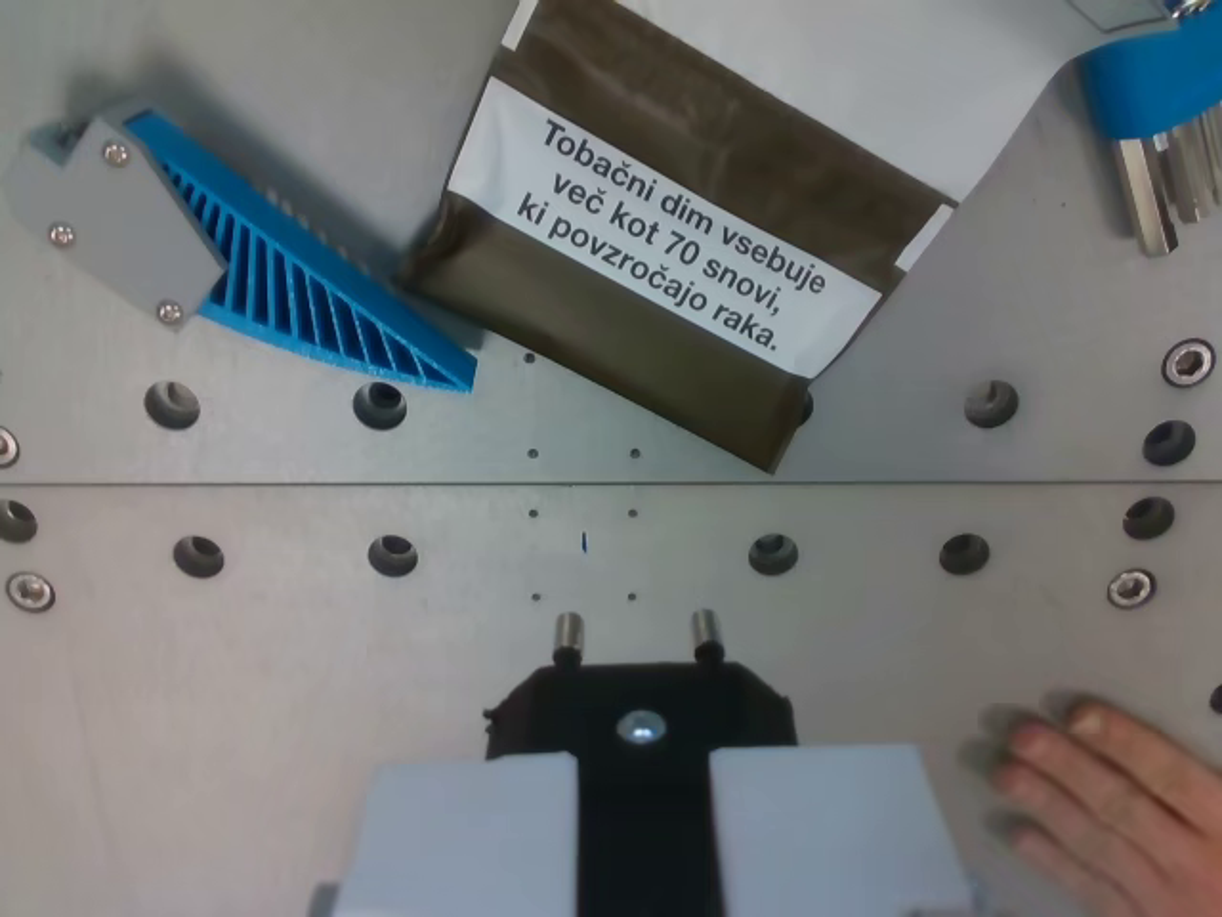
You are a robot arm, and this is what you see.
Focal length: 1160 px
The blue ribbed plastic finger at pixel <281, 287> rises 0.034 m from the table.
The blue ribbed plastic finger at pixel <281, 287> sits 0.351 m from the camera.
